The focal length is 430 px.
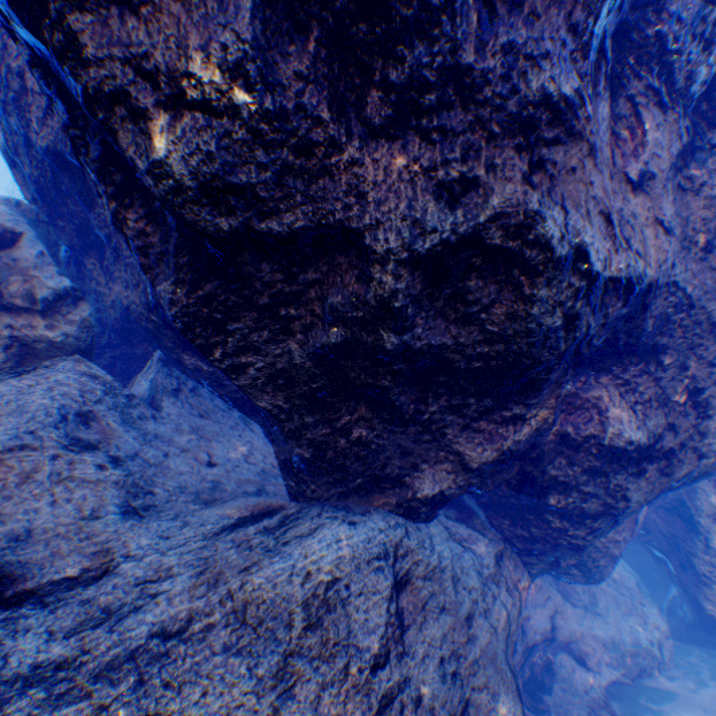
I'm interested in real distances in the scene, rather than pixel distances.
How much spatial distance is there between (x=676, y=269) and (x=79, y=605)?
17.0 ft

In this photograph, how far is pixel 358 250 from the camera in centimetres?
238

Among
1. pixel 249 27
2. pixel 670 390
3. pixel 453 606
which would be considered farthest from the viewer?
pixel 670 390

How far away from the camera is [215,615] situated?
248cm

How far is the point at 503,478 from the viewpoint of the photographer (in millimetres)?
4126

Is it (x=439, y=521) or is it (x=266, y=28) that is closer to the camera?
(x=266, y=28)

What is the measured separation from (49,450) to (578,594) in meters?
9.13

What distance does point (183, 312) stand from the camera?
2.67 metres

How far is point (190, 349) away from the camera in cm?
420

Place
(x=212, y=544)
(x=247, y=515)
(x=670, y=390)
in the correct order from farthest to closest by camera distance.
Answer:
(x=670, y=390) > (x=247, y=515) > (x=212, y=544)

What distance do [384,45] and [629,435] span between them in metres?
3.78

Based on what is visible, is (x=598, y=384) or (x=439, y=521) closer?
(x=598, y=384)

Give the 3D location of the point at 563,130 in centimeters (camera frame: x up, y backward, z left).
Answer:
(128, -250, -116)

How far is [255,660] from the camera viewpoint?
7.92ft

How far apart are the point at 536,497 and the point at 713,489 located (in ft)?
15.7

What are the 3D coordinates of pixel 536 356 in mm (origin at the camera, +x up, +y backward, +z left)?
(1, -2833, -1180)

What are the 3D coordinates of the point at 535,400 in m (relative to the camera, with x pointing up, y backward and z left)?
(-0.35, -3.37, -1.40)

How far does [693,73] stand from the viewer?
3.63 metres

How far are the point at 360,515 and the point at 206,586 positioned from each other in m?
1.26

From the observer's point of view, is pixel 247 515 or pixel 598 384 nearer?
pixel 247 515

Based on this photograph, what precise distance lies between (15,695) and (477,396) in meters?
3.12

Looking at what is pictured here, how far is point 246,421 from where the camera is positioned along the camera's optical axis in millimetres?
5574

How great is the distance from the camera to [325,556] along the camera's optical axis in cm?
278
